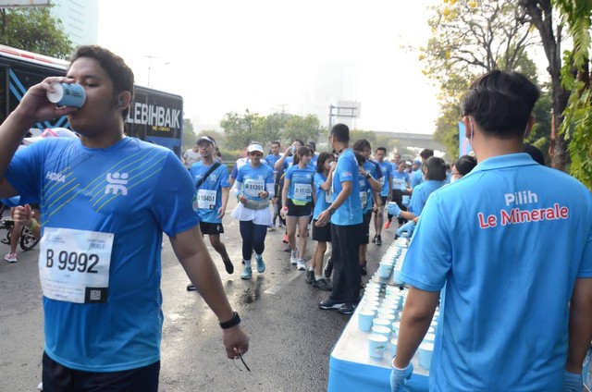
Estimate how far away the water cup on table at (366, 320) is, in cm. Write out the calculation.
Edges: (366, 309), (366, 332)
Actual span ~ 14.1 cm
Apparent span = 332 - 309 = 23 px
Focal length ~ 470 px
Depth = focal length * actual span / apparent span = 470 * 14.1 / 23 = 288.1 cm
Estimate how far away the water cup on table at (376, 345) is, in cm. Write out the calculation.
Edges: (378, 334), (378, 360)
Actual span ~ 14.2 cm
Apparent span = 360 - 334 = 26 px
Depth = focal length * actual span / apparent span = 470 * 14.2 / 26 = 256.7 cm
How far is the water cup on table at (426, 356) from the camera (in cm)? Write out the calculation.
Edges: (426, 342), (422, 368)
Actual span ~ 14.1 cm
Apparent span = sqrt((426 - 422)**2 + (368 - 342)**2) = 26 px
Depth = focal length * actual span / apparent span = 470 * 14.1 / 26 = 254.9 cm
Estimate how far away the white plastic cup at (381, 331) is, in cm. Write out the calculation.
Edges: (372, 327), (390, 333)
Actual span ~ 11.8 cm
Apparent span = sqrt((390 - 372)**2 + (333 - 327)**2) = 19 px
Depth = focal length * actual span / apparent span = 470 * 11.8 / 19 = 291.9 cm
